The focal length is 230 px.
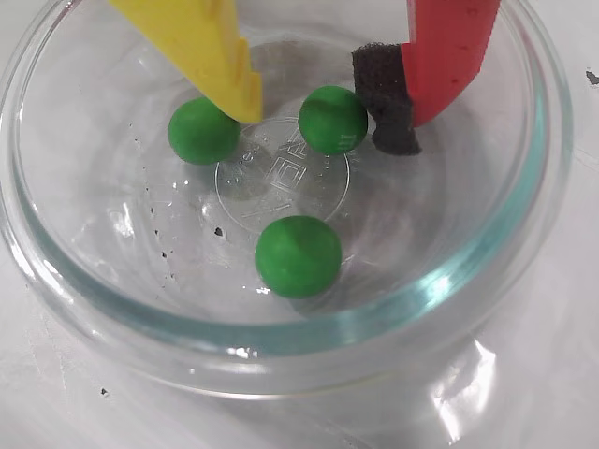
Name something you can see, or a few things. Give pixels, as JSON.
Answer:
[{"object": "clear glass dish", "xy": [524, 242]}]

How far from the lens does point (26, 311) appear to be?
0.375 feet
